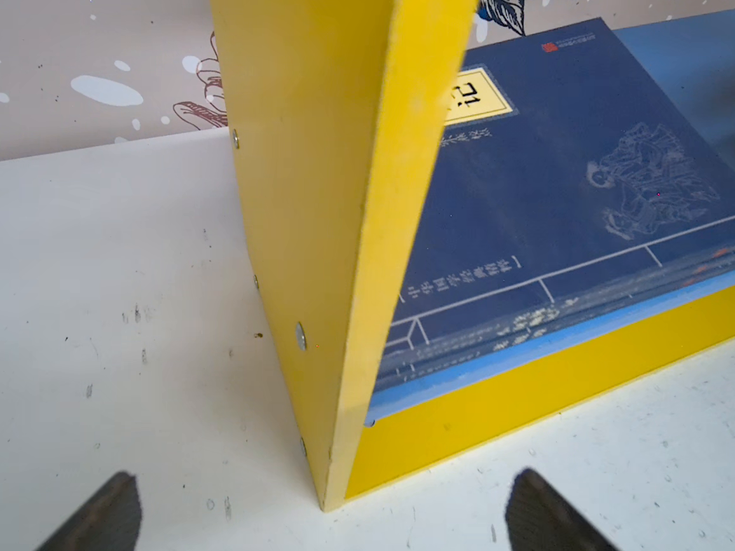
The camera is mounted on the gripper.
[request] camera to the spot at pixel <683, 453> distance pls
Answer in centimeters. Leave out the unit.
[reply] 31.7
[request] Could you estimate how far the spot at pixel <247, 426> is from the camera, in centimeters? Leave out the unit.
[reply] 28.7
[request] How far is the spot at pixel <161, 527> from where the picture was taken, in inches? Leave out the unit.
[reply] 9.8
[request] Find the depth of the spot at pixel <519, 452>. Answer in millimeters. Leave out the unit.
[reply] 303
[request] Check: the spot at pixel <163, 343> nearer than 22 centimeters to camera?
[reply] Nope.
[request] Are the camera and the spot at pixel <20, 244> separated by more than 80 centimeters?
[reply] Nope.
